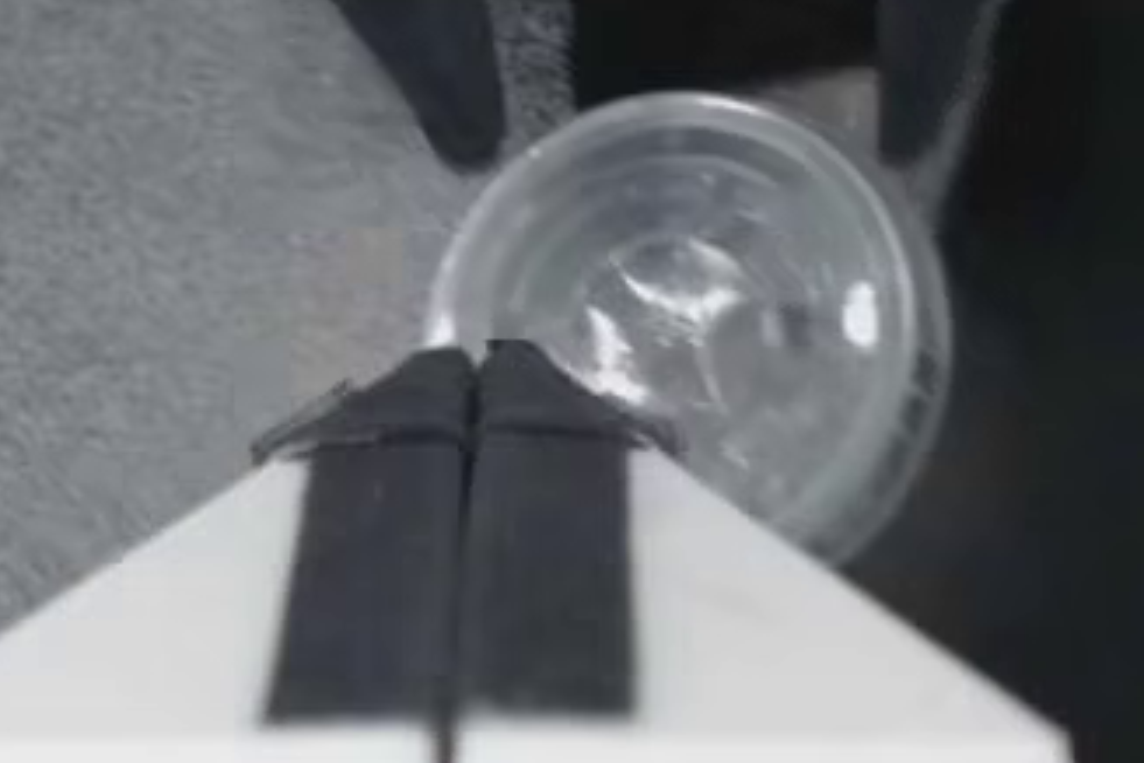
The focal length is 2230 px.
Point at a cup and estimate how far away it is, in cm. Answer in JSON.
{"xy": [722, 327], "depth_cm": 19.8}
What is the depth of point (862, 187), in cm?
19.3
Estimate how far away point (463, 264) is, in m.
0.203
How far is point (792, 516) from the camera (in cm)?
18.5
